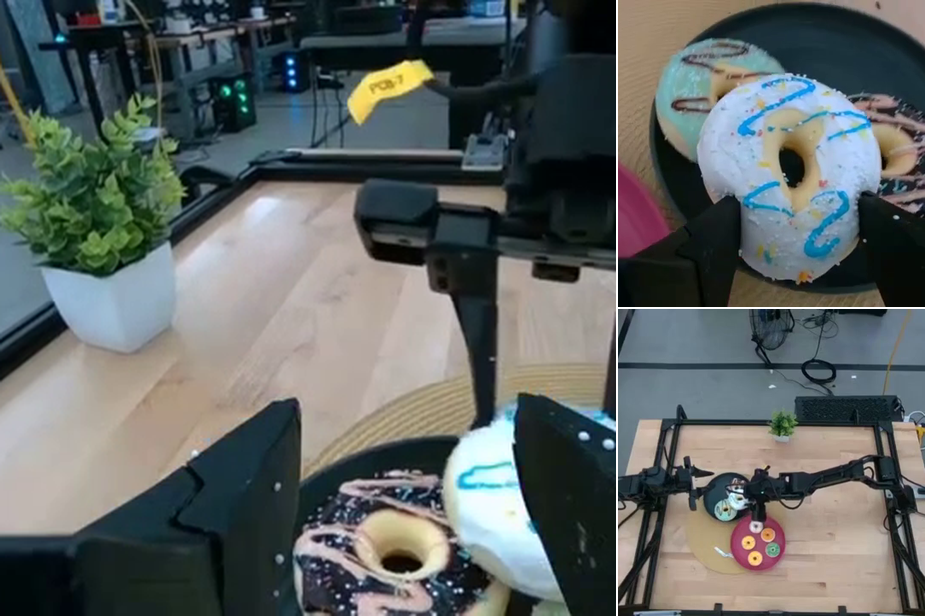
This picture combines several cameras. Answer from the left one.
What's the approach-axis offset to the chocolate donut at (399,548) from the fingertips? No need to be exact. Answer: 3 in.
